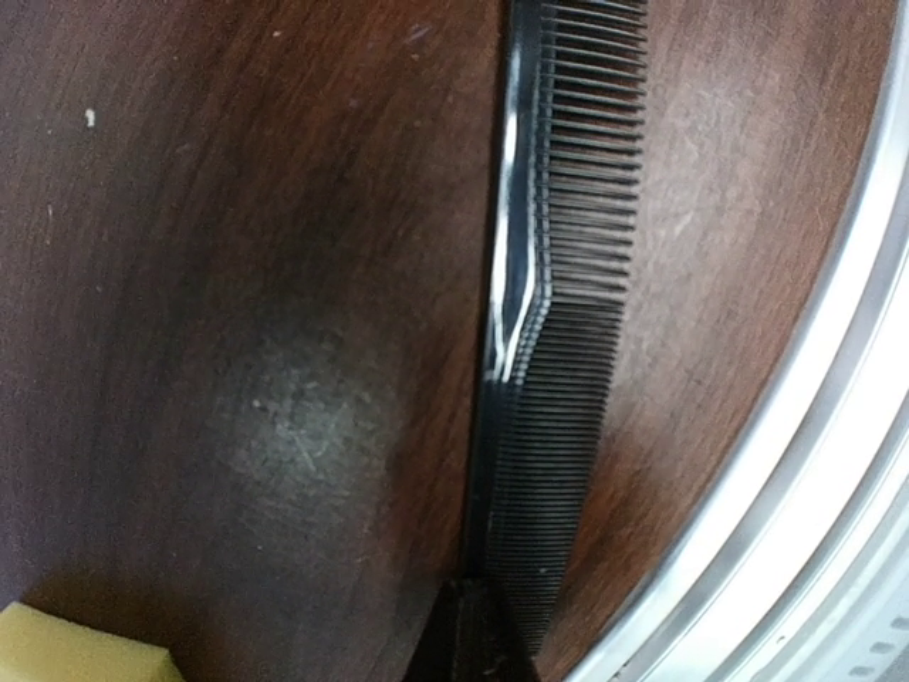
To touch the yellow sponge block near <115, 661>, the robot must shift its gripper 10.8 cm to the left, 3.9 cm down and 1.3 cm back.
